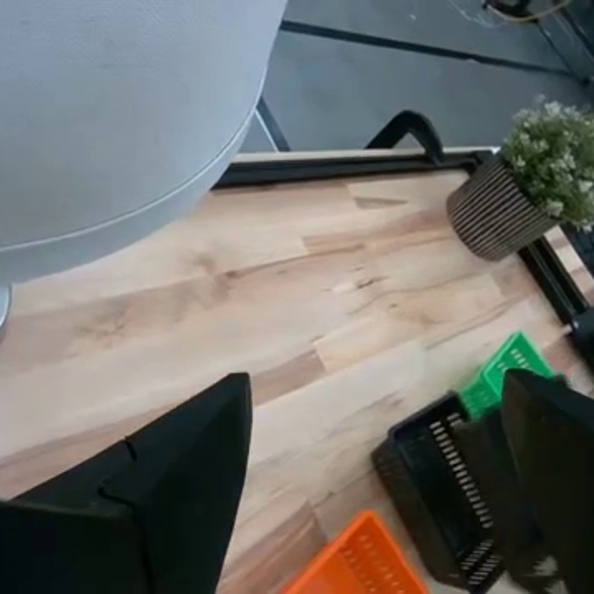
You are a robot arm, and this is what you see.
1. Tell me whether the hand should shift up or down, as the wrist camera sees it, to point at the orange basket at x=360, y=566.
down
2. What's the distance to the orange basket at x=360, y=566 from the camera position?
around 16.7 inches
